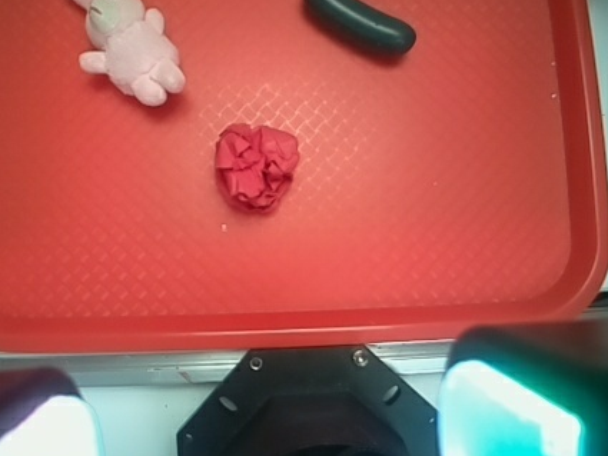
**Question:** Find which of the spot at pixel x=265, y=135 and the spot at pixel x=389, y=100 lies farther from the camera.
**Answer:** spot at pixel x=389, y=100

**Question:** Straight-line distance, the spot at pixel x=296, y=216 to the red tray at x=269, y=309 in cm? Roughly is fine. Leave out the unit.
**Answer:** 6

**Question:** Please report the distance between the lens and the red tray at x=269, y=309. Measure in cm. Roughly is fine. Leave out the unit.
**Answer:** 28

**Question:** From where this photo was taken, how far away is the spot at pixel x=296, y=216 in cm? Roughly is fine. Leave out the unit.
**Answer:** 28

**Question:** Find the real distance, not the image one, between the spot at pixel x=265, y=135 and the spot at pixel x=334, y=283. Measure in cm. Roughly is fine. Leave out the unit.
**Answer:** 10

**Question:** Let me know whether the spot at pixel x=97, y=402 is farther from the camera than 16 cm. Yes or no?
**Answer:** yes

**Question:** Could you estimate how far the spot at pixel x=411, y=412 is from the camera in cm? Roughly is fine. Leave out the unit.
**Answer:** 26

